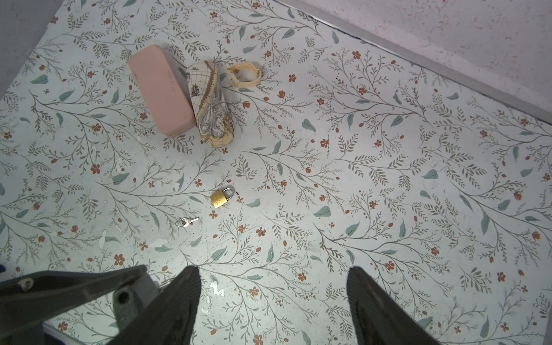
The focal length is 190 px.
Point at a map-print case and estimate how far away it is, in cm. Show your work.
Pixel: (209, 110)
Endpoints: (199, 60), (221, 146)
Apparent size = √((221 - 199)² + (146 - 60)²) = 89 px
Physical size ≈ 16.1 cm
Distance = focal length · physical size / apparent size = 190 · 16.1 / 89 = 34.4 cm
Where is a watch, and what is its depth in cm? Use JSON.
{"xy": [243, 74], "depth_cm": 39.1}
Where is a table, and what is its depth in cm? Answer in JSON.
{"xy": [387, 179], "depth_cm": 37.7}
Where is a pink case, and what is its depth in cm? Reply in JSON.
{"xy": [160, 89], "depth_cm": 35.4}
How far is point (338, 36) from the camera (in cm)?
41.5
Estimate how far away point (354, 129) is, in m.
0.39
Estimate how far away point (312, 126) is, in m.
0.39
